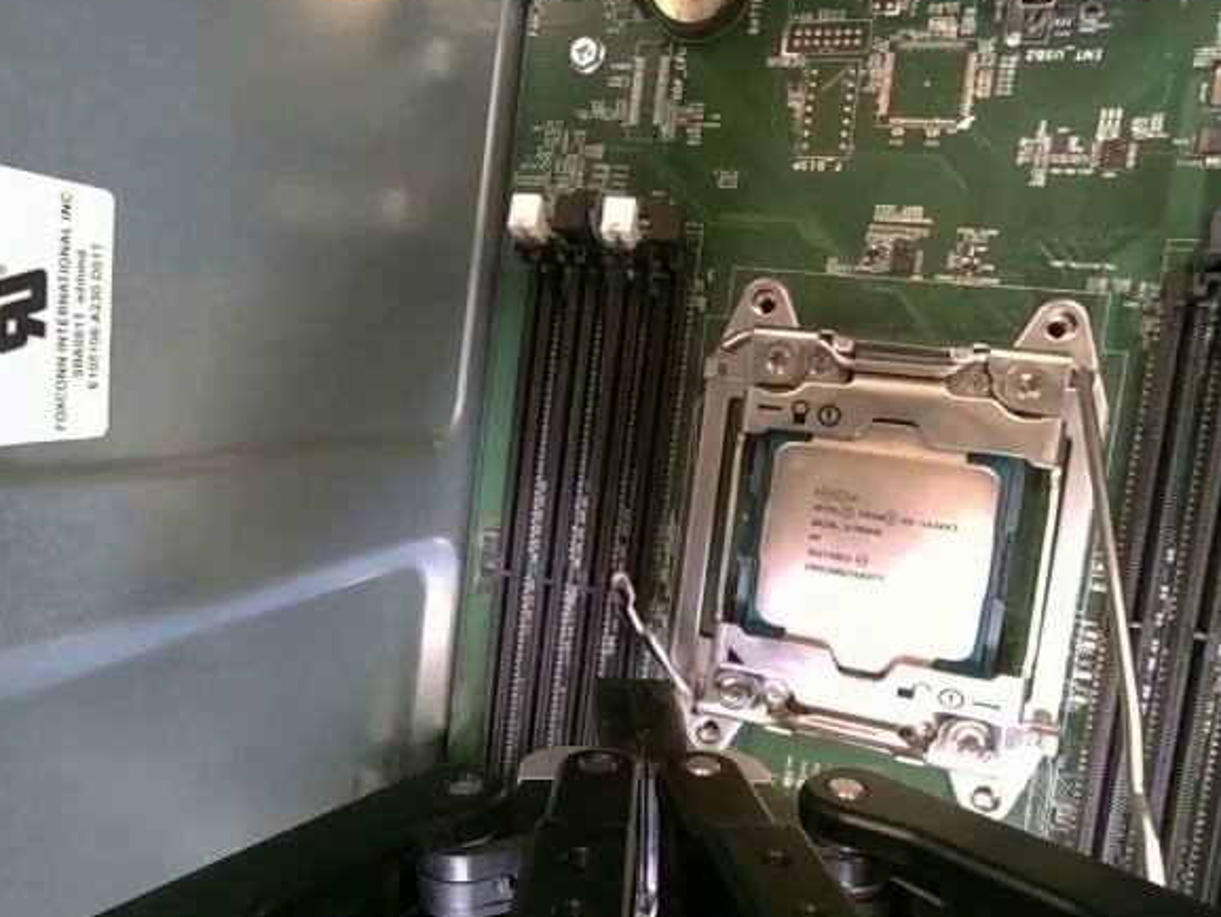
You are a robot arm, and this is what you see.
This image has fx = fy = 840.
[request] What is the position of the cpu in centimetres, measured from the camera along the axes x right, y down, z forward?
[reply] 6.0, 2.1, 16.3
